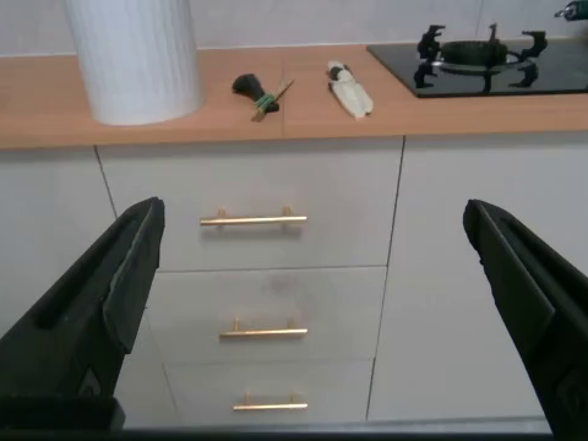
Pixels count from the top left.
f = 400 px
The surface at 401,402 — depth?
I'd say 81.7 centimetres.
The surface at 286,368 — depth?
The depth is 74.7 centimetres.
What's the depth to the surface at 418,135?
It's roughly 49.7 centimetres from the lens.
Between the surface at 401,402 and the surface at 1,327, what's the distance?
Just about 75.8 centimetres.
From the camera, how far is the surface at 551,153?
Around 51.6 centimetres.
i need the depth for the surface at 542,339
9.3 centimetres, roughly.
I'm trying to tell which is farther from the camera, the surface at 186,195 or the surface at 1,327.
That's the surface at 1,327.
